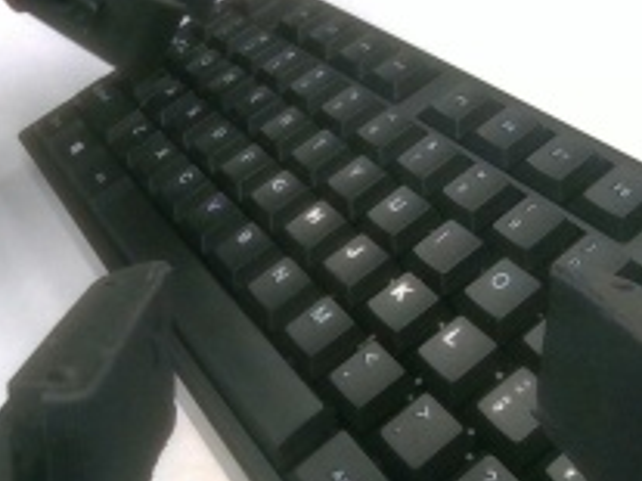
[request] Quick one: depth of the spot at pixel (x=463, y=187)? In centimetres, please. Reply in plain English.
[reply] That's 18.5 cm.
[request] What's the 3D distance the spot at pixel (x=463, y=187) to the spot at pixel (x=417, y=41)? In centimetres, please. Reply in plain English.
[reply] My estimate is 10.9 cm.
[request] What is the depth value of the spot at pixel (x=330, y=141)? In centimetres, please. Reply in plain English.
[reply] Somewhere near 21.0 cm.
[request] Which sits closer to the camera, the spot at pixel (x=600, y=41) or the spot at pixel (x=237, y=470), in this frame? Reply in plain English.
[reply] I'd say the spot at pixel (x=237, y=470).
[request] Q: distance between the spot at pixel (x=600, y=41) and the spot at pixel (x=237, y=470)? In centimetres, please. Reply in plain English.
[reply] About 19.3 cm apart.
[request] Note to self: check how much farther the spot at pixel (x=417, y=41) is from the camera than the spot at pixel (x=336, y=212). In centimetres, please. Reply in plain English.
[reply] 8.2 cm farther.
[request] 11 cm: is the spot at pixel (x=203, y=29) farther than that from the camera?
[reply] Yes
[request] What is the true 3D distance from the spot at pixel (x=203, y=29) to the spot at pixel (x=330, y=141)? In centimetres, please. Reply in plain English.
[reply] Somewhere around 10.0 cm.
